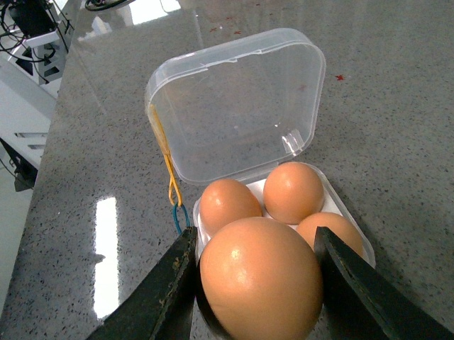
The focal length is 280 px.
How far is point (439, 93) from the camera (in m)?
0.297
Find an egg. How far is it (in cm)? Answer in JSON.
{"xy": [260, 274], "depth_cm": 7.7}
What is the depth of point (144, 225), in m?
0.246
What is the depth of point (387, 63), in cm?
35.1
